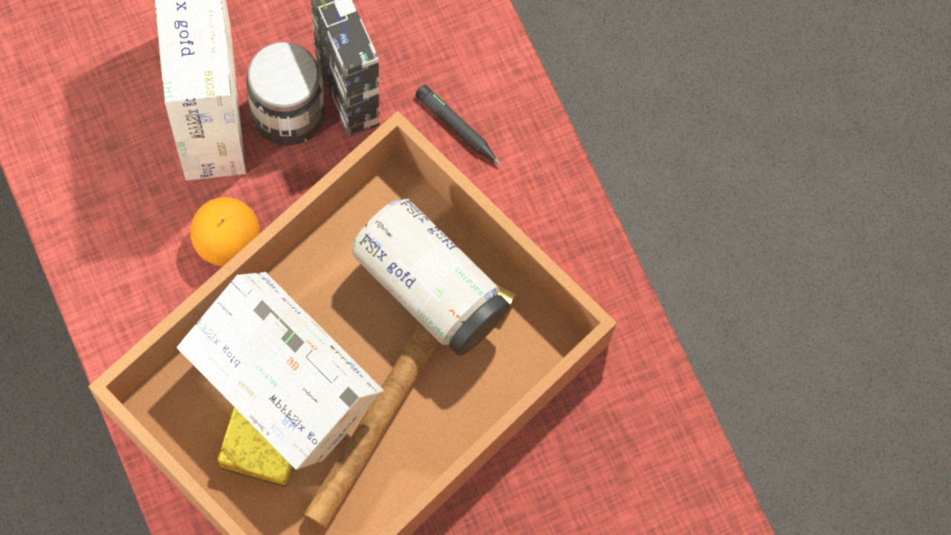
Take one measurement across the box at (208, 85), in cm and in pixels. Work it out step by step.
Physical size: about 6.6 cm
Opposite edges: (163, 91), (235, 83)
Size in the image = sqrt((235 - 163)^2 + (91 - 83)^2) = 72 px
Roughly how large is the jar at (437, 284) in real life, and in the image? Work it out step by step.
Physical size: about 15.6 cm
Opposite edges: (371, 218), (488, 334)
Size in the image = sqrt((488 - 371)^2 + (334 - 218)^2) = 165 px
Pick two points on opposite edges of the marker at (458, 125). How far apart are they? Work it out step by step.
Physical size: about 11.3 cm
Opposite edges: (418, 88), (499, 164)
Size in the image = sqrt((499 - 418)^2 + (164 - 88)^2) = 111 px
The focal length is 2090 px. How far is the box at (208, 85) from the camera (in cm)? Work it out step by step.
Depth = focal length * physical size / size in the image = 2090 * 6.6 / 72 = 191.6 cm
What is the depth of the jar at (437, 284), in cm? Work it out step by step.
Depth = focal length * physical size / size in the image = 2090 * 15.6 / 165 = 197.6 cm
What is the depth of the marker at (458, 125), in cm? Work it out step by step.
Depth = focal length * physical size / size in the image = 2090 * 11.3 / 111 = 212.8 cm
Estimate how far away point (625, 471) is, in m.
2.024
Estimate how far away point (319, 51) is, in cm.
207.8
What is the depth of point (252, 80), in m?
2.023
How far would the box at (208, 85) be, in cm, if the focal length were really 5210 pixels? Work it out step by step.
Depth = focal length * physical size / size in the image = 5210 * 6.6 / 72 = 477.6 cm
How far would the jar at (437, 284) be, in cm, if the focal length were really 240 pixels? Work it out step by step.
Depth = focal length * physical size / size in the image = 240 * 15.6 / 165 = 22.7 cm
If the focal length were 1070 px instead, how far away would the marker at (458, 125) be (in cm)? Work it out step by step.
Depth = focal length * physical size / size in the image = 1070 * 11.3 / 111 = 108.9 cm
